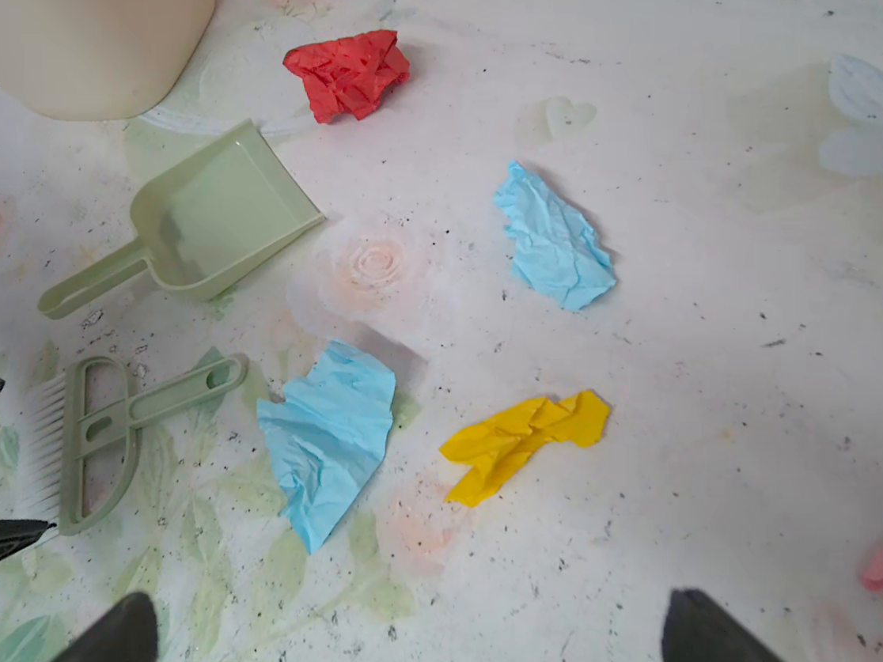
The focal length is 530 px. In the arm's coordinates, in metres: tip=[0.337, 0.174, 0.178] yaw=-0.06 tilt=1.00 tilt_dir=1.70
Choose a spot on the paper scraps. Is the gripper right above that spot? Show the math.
Paper scraps: at (329, 431)
Going straight down, the gripper lands at: (509, 626)
Gap right in the image: about -0.088 m
Gap up in the image: about 0.089 m
Image right, in the arm's axes = (cos(yaw), sin(yaw)) = (cos(-0.06), sin(-0.06)) = (0.998, -0.060)
Image up, in the arm's axes = (-sin(yaw), cos(yaw)) = (0.060, 0.998)
Move = gap right * image right + gap up * image up = -0.088 * (0.998, -0.060) + 0.089 * (0.060, 0.998) = (-0.082, 0.094) m
New position = tip + move = (0.337, 0.174) + (-0.082, 0.094) = (0.255, 0.268) m
Length of the move = sqrt((-0.082)^2 + 0.094^2) = 0.125 m
Lined up (within 0.02 m)? 0.125 >= 0.02, so no
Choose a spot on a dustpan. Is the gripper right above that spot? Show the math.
Dustpan: at (217, 225)
Going straight down, the gripper lands at: (509, 626)
Gap right in the image: about -0.190 m
Gap up in the image: about 0.244 m
Image right, in the arm's axes = (cos(yaw), sin(yaw)) = (cos(-0.06), sin(-0.06)) = (0.998, -0.060)
Image up, in the arm's axes = (-sin(yaw), cos(yaw)) = (0.060, 0.998)
Move = gap right * image right + gap up * image up = -0.190 * (0.998, -0.060) + 0.244 * (0.060, 0.998) = (-0.175, 0.255) m
New position = tip + move = (0.337, 0.174) + (-0.175, 0.255) = (0.162, 0.429) m
Length of the move = sqrt((-0.175)^2 + 0.255^2) = 0.309 m
Lined up (within 0.02 m)? 0.309 >= 0.02, so no
